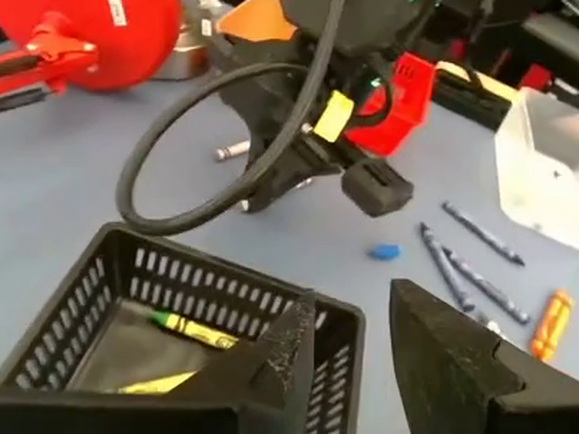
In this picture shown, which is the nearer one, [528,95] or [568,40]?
[528,95]

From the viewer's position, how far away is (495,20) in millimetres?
851

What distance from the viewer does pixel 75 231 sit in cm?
31.3

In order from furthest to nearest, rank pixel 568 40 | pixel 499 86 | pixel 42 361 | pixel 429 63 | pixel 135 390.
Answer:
pixel 568 40, pixel 499 86, pixel 429 63, pixel 135 390, pixel 42 361

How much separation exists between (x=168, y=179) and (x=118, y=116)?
8.4 cm

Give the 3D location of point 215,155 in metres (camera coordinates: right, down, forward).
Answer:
(-0.064, -0.054, 0.406)

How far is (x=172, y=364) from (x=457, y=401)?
8.98 inches

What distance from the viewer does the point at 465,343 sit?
0.072m

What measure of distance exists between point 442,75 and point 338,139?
0.392 metres

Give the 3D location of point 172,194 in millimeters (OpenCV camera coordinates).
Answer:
(-90, -18, 361)

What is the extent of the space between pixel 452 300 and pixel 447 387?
1.052ft

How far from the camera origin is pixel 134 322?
27.7 centimetres

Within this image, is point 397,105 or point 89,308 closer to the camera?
point 89,308

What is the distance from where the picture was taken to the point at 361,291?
34.9 centimetres

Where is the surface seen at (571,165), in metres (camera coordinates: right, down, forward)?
(0.358, -0.066, 0.581)

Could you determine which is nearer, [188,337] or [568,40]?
[188,337]

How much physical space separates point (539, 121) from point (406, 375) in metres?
0.574

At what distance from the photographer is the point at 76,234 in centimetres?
31.2

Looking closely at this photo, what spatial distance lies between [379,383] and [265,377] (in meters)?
0.261

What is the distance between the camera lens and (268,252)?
0.349 meters

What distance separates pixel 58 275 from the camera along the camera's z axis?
0.288 m

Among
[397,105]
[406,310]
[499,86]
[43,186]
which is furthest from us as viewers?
[499,86]

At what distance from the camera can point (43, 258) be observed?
0.960 ft
